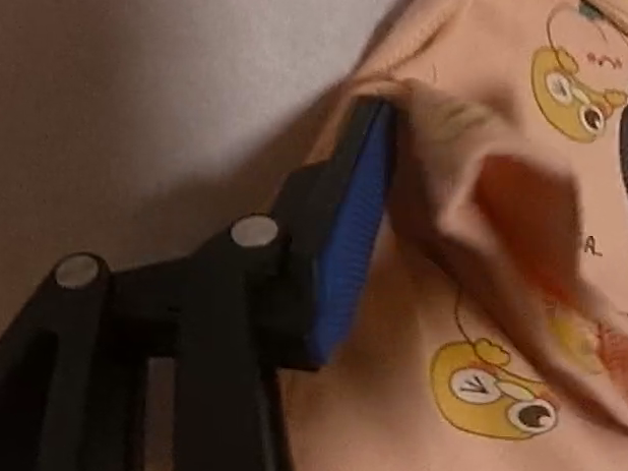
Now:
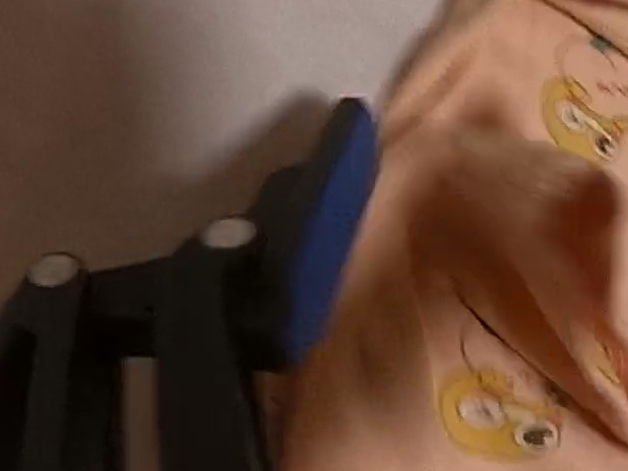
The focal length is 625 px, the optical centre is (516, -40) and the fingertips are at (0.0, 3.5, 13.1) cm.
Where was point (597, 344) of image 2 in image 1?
[590, 326]
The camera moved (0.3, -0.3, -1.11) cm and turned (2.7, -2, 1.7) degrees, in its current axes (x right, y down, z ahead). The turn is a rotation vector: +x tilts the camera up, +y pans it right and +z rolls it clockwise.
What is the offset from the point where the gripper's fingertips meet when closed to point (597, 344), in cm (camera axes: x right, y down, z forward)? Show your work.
Match in image 1: (590, 326)
Lens distortion: too large to triangulate
Depth ~ 13.6 cm
Right of the camera ~ 2.0 cm
Down from the camera ~ 9.7 cm
From the fingertips = (right, down, depth) - fingertips = (2.0, 9.7, 13.6) - (0.0, 3.5, 13.1) = (2.0, 6.2, 0.5) cm
Between the fingers? no
